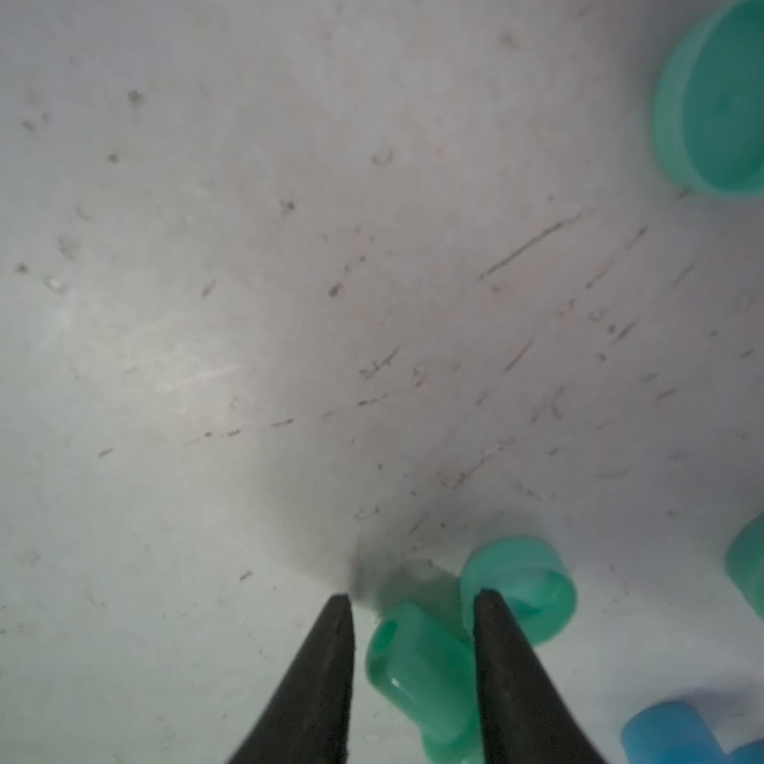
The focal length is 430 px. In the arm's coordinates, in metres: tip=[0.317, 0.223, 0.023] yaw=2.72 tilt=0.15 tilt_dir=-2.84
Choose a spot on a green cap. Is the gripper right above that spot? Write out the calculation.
Green cap: pixel (521, 589)
Going straight down, the gripper lands at: (413, 616)
Offset right in the image ≈ 0.026 m
Offset up in the image ≈ 0.001 m
Image right, in the arm's axes = (cos(yaw), sin(yaw)) = (cos(2.72), sin(2.72)) = (-0.912, 0.409)
Image up, in the arm's axes = (-sin(yaw), cos(yaw)) = (-0.409, -0.912)
Move = offset right × image right + offset up × image up = 0.026 × (-0.912, 0.409) + 0.001 × (-0.409, -0.912) = (-0.024, 0.010) m
New position = tip + move = (0.317, 0.223) + (-0.024, 0.010) = (0.293, 0.233) m
Length of the move = √((-0.024)² + 0.010²) = 0.026 m
Lined up (within 0.02 m)? 0.026 ≥ 0.02, so no
